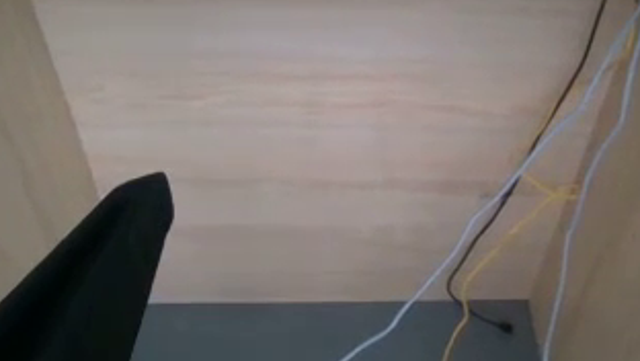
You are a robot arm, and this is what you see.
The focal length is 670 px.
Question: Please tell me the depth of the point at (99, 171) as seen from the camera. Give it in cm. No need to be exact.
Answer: 107

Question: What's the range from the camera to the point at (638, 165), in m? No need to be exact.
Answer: 0.84

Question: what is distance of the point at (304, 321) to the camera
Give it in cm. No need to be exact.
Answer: 127

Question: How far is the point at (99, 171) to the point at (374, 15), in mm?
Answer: 486

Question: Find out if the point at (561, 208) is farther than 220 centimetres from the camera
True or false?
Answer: false

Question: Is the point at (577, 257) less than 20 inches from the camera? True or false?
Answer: false

